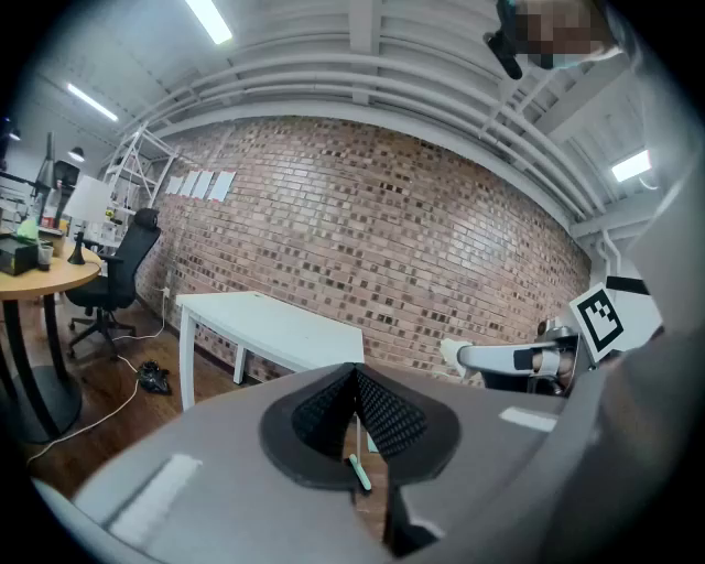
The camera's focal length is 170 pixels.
[request] what is distance of the point at (240, 179) to the camera
Answer in a sentence.
[reply] The camera is 1146 mm from the point at (240, 179).
[request] When you look at this picture and think about how far things are from the camera, which would you say is nearer, the point at (291, 133) or the point at (345, 353)? Tell me briefly.
[reply] The point at (345, 353), by the look of it.
[request] camera to the point at (396, 173) distance pls
Tell me briefly.
[reply] About 1110 mm from the camera.
[request] So how far away from us is the point at (351, 198) in this picture? Answer in a sentence.
[reply] It's about 1111 mm away.
[request] What's the 3D distance the point at (345, 353) to the point at (351, 198)? Tell me briefly.
[reply] Just about 999 mm.
[request] I'd like the distance from the camera to the point at (303, 286). Answer in a sentence.
[reply] I'd estimate 1100 mm.
[request] The point at (434, 153) is less than 470 mm from camera, true? (yes/no)
[reply] no
